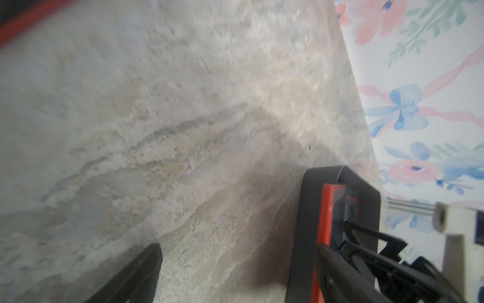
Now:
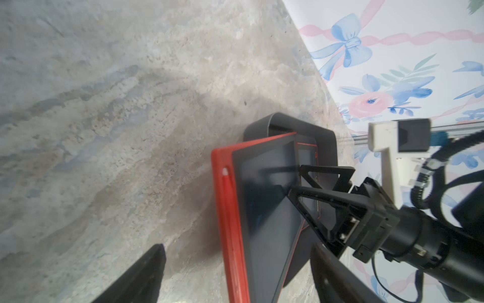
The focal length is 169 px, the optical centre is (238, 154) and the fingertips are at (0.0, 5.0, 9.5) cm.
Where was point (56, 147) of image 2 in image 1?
[184, 160]
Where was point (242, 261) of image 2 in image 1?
out of view
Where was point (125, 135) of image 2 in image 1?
[227, 159]
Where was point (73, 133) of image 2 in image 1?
[196, 151]
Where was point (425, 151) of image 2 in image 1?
out of view
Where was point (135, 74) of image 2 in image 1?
[243, 109]
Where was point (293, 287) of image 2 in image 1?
out of view
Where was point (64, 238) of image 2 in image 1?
[168, 241]
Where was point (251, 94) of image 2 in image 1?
[315, 140]
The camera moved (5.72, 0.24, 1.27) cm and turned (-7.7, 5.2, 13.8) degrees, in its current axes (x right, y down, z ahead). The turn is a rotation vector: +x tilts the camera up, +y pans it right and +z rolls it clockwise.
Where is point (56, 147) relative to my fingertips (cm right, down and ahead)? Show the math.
In image 1: (184, 160)
Lens distortion: small
Without the rotation = (184, 160) rotated by (7.7, -5.2, -13.8) degrees = (167, 152)
Shift in x = 167 - 56 = 111 px
Pixels from centre = 167 - 238 = -71 px
Depth = (focal length · move right - pixels from centre · move ahead) / shift = (169 · 5.72 - (-71) · 1.27) / 111 = (966.68 - (-90.17)) / 111 = 1056.85 / 111 = 9.5 cm
Right of the camera = (x - centre x) · depth / focal length = (56 - 238) · 9.5 / 169 = -10.2 cm
Down from the camera = (y - centre y) · depth / focal length = (147 - 154) · 9.5 / 169 = -0.4 cm
Offset = (right, down, depth) - fingertips = (-10.2, -0.4, 9.5) - (0.0, 5.0, 9.5) = (-10.2, -5.4, 0.0) cm
Would closing now pinch that exact spot? no
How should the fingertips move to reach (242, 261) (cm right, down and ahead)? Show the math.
In image 1: out of view, so can't triangulate
Depth by eye ≈ 10.6 cm
Right of the camera ≈ 0.3 cm
Down from the camera ≈ 6.3 cm
Offset = (right, down, depth) - fingertips = (0.3, 6.3, 10.6) - (0.0, 5.0, 9.5) = (0.3, 1.3, 1.1) cm
Would closing now pinch that exact spot? maybe
